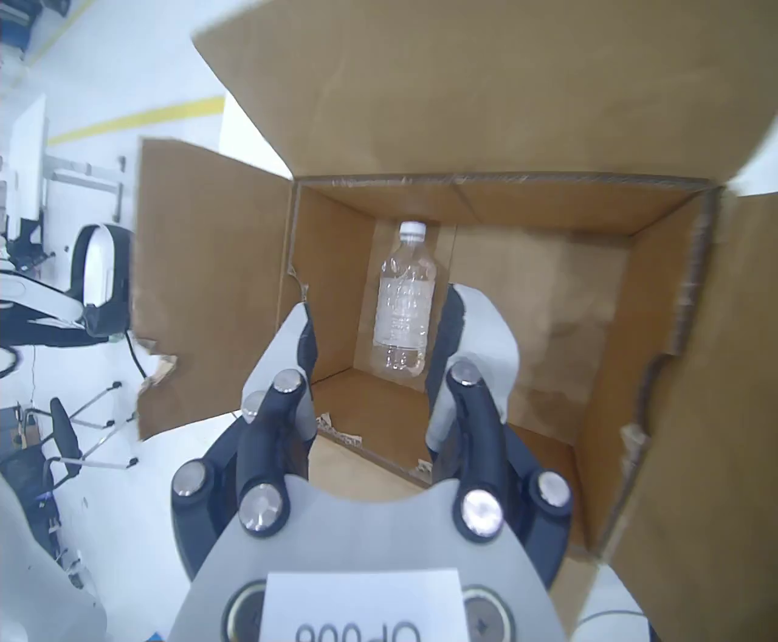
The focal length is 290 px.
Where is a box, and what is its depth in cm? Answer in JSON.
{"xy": [487, 91], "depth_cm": 13.9}
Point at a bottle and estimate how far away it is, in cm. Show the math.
Pixel: (403, 303)
Edge pixels: (395, 372), (416, 221)
Size in the image = sqrt((416 - 395)^2 + (372 - 221)^2) = 152 px
Physical size: about 17.9 cm
Depth = focal length * physical size / size in the image = 290 * 17.9 / 152 = 34.2 cm
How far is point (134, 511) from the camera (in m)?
2.301
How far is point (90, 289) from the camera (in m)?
1.694
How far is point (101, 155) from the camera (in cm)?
218.4
